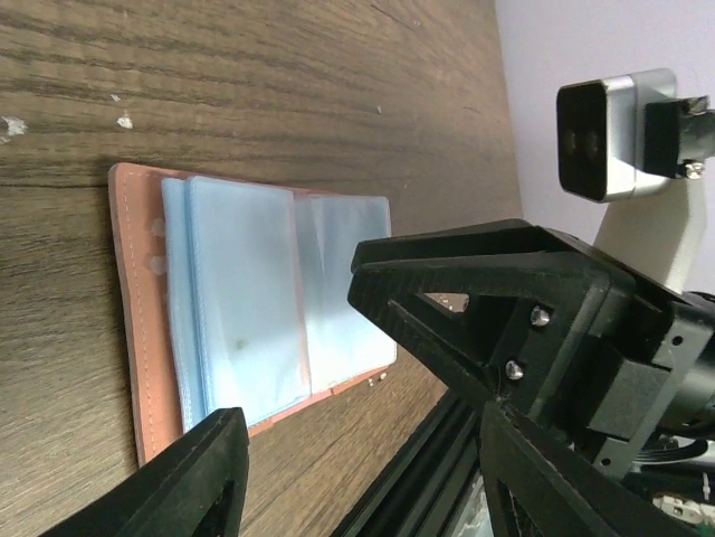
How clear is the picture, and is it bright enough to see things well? The picture is fairly sharp and lit well enough to make things out.
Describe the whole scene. An open, wallet-like item with a pinkish-brown border and light blue panels lies on a brown wood-grain surface. A black mechanical gripper with a small camera-like device reaches in from the right, and two dark finger tips show at the bottom edge. A pale wall and some clutter can be seen on the right side.
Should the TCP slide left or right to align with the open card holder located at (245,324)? left
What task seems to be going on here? A robot seems to be handling or about to handle the open wallet-like item, perhaps to close it, though the exact goal isn't clear.
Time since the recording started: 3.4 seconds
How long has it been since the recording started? It has been 3.4 seconds since the recording started.
